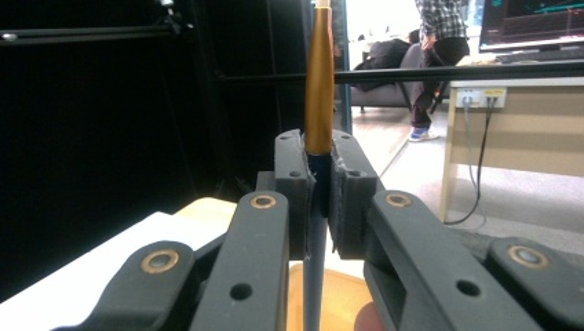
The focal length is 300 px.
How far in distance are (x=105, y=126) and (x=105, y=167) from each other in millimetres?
150

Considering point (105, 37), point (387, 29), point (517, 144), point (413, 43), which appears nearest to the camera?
point (105, 37)

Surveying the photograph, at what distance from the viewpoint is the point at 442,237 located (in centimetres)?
6.1

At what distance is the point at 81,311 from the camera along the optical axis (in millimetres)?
344

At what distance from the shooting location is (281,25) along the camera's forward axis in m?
1.174

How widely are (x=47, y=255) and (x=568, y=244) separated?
2.056m

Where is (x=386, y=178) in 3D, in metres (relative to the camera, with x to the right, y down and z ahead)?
(0.646, 0.091, 2.038)

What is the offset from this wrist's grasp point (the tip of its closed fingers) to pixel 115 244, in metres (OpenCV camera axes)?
(-0.279, 0.115, 0.344)

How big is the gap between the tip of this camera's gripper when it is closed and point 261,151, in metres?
1.329

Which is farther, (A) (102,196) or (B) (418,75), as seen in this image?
(A) (102,196)

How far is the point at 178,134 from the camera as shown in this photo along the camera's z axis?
1.331 meters

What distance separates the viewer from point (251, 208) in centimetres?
7.2

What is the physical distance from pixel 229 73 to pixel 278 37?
282mm

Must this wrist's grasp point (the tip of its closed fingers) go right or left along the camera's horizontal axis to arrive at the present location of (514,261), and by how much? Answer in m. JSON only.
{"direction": "right", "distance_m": 0.033}

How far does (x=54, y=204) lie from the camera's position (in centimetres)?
95.8

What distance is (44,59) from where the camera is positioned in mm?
886

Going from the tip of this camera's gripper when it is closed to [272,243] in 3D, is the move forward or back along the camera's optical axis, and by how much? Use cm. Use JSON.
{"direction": "back", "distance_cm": 5.2}

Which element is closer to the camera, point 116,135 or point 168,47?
point 116,135

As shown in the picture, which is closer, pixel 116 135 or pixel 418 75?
pixel 418 75

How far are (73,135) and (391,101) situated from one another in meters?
2.829

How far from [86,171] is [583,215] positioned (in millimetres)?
2236

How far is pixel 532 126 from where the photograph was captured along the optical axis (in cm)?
116.4

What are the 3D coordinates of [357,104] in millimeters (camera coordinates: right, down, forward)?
(721, -667, 3274)

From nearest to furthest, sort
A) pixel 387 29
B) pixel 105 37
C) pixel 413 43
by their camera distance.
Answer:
pixel 105 37 → pixel 413 43 → pixel 387 29

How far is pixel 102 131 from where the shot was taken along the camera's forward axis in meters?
1.059

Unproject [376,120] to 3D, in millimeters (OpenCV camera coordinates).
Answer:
(949, -495, 3335)

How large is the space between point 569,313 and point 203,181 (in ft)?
4.926
